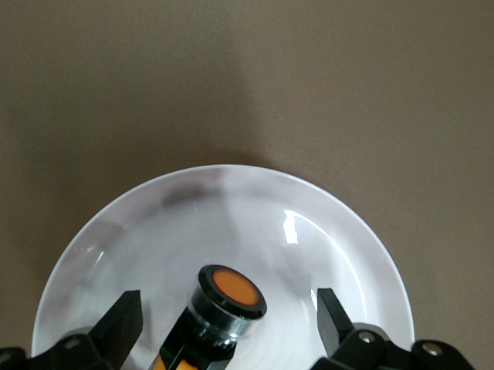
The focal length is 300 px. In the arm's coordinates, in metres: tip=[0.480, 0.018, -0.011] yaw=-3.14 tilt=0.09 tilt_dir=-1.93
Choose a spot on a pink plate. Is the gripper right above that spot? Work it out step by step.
Pink plate: at (324, 232)
Going straight down, the gripper lands at: (229, 294)
Error right in the picture ~ 0.051 m
Error up in the picture ~ 0.035 m
Picture right, in the arm's axes = (cos(yaw), sin(yaw)) = (cos(-3.14), sin(-3.14)) = (-1.000, -0.002)
Picture up, in the arm's axes = (-sin(yaw), cos(yaw)) = (0.002, -1.000)
Move = error right * picture right + error up * picture up = 0.051 * (-1.000, -0.002) + 0.035 * (0.002, -1.000) = (-0.051, -0.035) m
Target = tip + move = (0.480, 0.018) + (-0.051, -0.035) = (0.429, -0.017) m
Distance to move = sqrt((-0.051)**2 + (-0.035)**2) = 0.062 m
Lined up (within 0.02 m)? 0.062 >= 0.02, so no
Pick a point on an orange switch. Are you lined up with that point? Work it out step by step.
Orange switch: at (225, 304)
Going straight down, the gripper lands at: (229, 294)
Error right in the picture ~ 0.000 m
Error up in the picture ~ 0.012 m, after correcting for the viewing angle (in raw pixels, the point is below the landing spot)
Picture right, in the arm's axes = (cos(yaw), sin(yaw)) = (cos(-3.14), sin(-3.14)) = (-1.000, -0.002)
Picture up, in the arm's axes = (-sin(yaw), cos(yaw)) = (0.002, -1.000)
Move = error right * picture right + error up * picture up = 0.000 * (-1.000, -0.002) + 0.012 * (0.002, -1.000) = (0.000, -0.012) m
Target = tip + move = (0.480, 0.018) + (0.000, -0.012) = (0.480, 0.006) m
Distance to move = sqrt(0.000**2 + (-0.012)**2) = 0.012 m
Lined up (within 0.02 m)? 0.012 < 0.02, so yes
